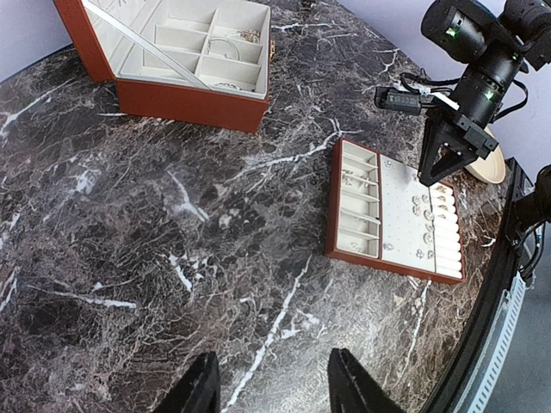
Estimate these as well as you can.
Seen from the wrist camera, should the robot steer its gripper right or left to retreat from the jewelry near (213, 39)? Right
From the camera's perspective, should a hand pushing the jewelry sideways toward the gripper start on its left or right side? Left
